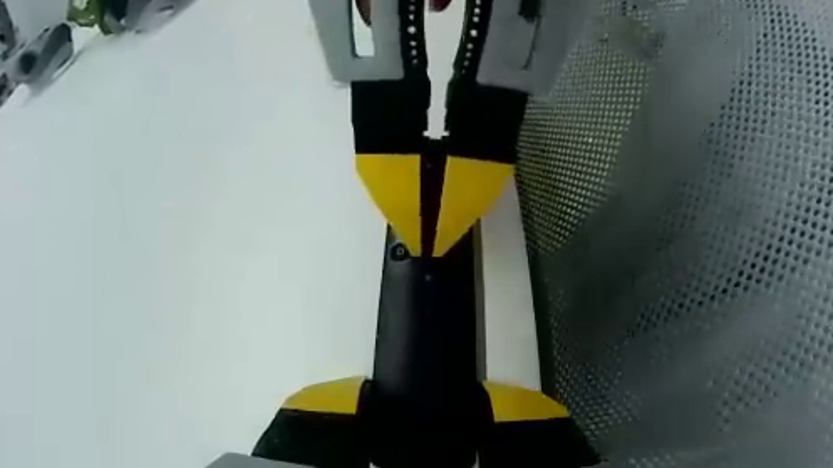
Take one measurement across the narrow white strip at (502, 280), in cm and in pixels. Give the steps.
Actual size ≈ 2.0 cm
Endpoints: (484, 281), (528, 279)
Size in the image = sqrt((528 - 484)^2 + (281 - 279)^2) = 44 px
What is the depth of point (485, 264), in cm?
15.6
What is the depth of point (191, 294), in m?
0.141
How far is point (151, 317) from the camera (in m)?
0.131
